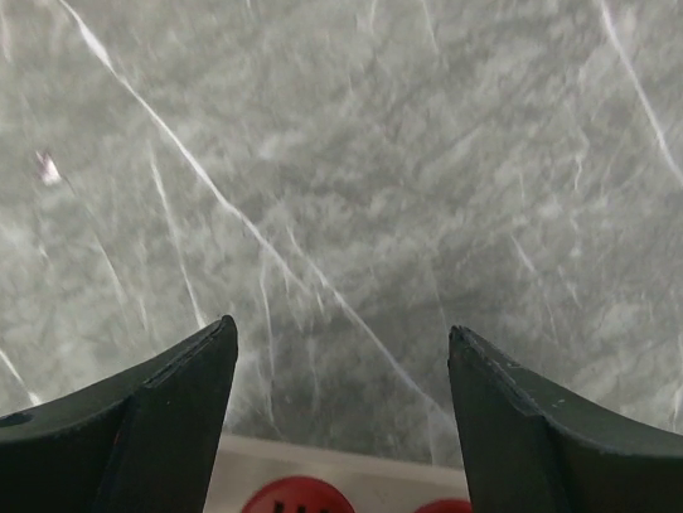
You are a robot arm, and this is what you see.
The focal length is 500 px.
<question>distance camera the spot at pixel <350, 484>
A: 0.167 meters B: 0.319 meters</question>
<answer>A</answer>
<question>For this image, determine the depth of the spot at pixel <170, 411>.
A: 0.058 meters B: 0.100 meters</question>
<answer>B</answer>
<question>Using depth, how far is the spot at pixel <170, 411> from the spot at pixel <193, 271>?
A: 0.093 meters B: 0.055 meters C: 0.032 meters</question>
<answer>A</answer>
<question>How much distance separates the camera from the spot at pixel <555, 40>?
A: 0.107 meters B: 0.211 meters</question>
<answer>B</answer>
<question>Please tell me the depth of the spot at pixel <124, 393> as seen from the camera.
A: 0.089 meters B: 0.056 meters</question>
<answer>A</answer>
